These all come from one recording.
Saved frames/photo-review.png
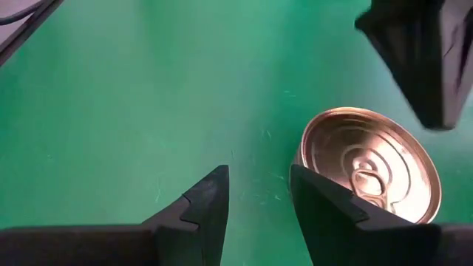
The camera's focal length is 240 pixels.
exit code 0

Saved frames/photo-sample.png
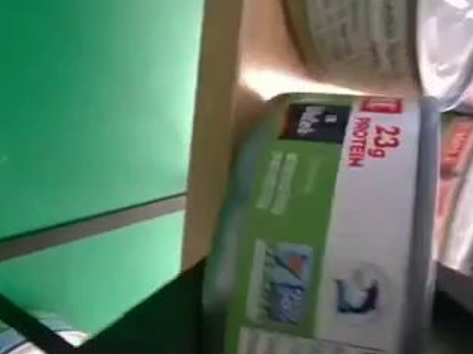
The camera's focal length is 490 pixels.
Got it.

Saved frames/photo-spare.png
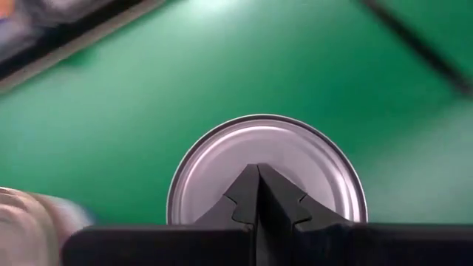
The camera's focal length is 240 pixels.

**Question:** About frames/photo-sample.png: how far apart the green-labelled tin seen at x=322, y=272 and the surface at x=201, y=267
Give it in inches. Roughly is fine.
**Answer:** My estimate is 1 inch.

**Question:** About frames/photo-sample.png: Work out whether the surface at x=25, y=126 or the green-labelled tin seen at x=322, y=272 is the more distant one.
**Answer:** The surface at x=25, y=126 is farther.

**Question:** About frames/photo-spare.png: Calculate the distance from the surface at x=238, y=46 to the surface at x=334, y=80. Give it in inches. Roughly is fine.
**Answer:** Roughly 2 inches.

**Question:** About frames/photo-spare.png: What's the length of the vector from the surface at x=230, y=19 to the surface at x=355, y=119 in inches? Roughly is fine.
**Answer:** It's about 3 inches.

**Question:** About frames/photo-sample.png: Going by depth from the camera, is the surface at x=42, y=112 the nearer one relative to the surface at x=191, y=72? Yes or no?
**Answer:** Yes

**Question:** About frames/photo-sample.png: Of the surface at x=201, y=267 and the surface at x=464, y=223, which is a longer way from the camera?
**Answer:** The surface at x=464, y=223 is deeper.

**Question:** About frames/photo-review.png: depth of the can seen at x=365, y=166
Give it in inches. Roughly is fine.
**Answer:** About 6 inches from the camera.

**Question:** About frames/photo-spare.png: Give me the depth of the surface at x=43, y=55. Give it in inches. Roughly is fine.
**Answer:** I'd say 6 inches.

